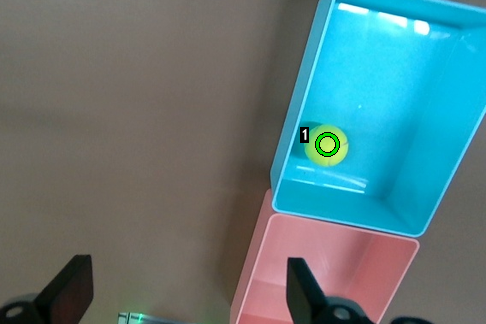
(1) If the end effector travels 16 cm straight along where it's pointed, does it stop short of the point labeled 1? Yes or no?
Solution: Yes.
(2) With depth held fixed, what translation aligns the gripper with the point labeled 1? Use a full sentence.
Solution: Lining the jaws up with the point labeled 1 requires a translation of 18.6 cm right and 1.9 cm up.
